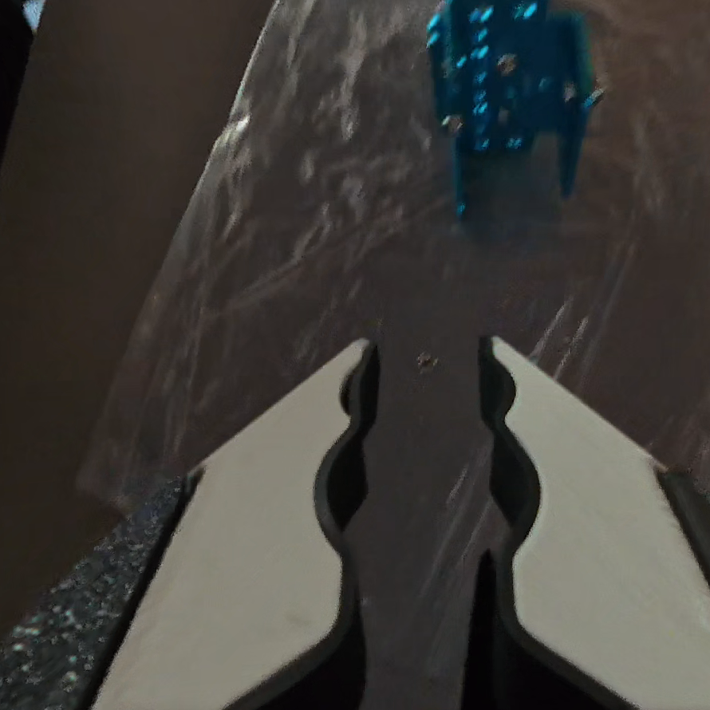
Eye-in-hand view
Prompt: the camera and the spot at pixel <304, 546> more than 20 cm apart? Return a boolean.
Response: False

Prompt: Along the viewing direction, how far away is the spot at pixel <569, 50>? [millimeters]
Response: 156 mm

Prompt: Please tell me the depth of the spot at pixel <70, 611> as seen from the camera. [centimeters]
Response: 8 cm

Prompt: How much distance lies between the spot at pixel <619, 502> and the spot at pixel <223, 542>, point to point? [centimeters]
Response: 5 cm

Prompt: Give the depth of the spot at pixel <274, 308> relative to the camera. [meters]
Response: 0.20 m

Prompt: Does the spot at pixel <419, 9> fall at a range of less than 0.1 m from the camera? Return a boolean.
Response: False

